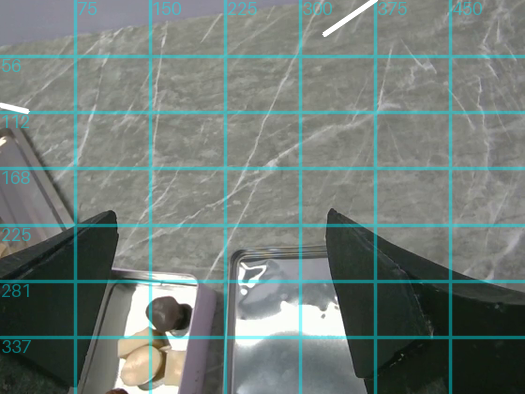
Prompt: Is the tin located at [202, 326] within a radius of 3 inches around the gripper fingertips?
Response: no

